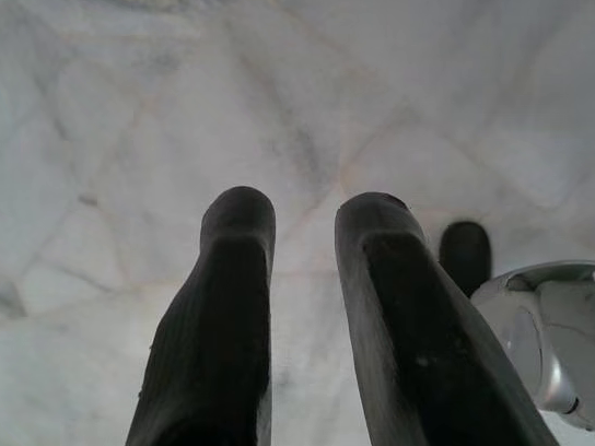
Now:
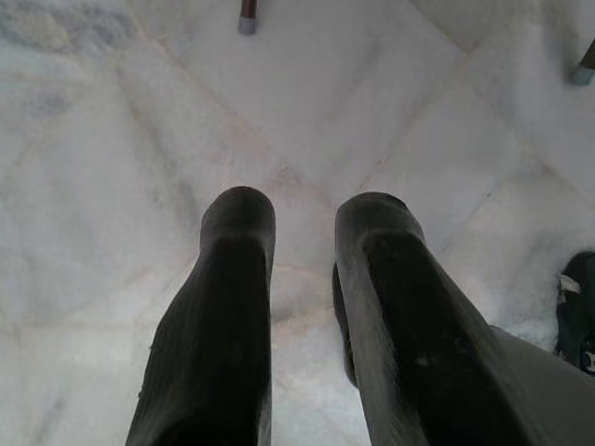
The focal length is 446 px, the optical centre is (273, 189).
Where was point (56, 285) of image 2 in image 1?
[175, 242]
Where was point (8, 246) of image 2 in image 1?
[126, 206]
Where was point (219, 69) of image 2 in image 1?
[331, 13]
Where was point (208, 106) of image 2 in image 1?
[321, 51]
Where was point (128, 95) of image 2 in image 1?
[239, 47]
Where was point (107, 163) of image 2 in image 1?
[221, 117]
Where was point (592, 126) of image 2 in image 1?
out of view
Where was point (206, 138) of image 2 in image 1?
[321, 84]
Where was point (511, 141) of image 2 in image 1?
out of view
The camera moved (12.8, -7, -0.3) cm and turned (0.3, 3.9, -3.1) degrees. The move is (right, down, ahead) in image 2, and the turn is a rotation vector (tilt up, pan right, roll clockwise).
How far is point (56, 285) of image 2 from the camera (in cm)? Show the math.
Match in image 1: (175, 242)
Lens distortion: small
Corrected for the turn = (175, 242) rotated by (-0.3, -3.9, 3.1) degrees = (140, 239)
Shift in x = 140 - 56 = 84 px
Pixels from centre = 140 - 273 = -133 px
Depth = (focal length * move right - pixels from centre * move ahead) / shift = (446 * 12.8 - (-133) * (-0.3)) / 84 = (5708.8 - 39.9) / 84 = 5668.9 / 84 = 67.5 cm
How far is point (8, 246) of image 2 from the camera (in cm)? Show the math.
Match in image 1: (126, 206)
Lens distortion: small
Corrected for the turn = (126, 206) rotated by (-0.3, -3.9, 3.1) degrees = (91, 200)
Shift in x = 91 - 8 = 83 px
Pixels from centre = 91 - 273 = -182 px
Depth = (focal length * move right - pixels from centre * move ahead) / shift = (446 * 12.8 - (-182) * (-0.3)) / 83 = (5708.8 - 54.6) / 83 = 5654.2 / 83 = 68.1 cm
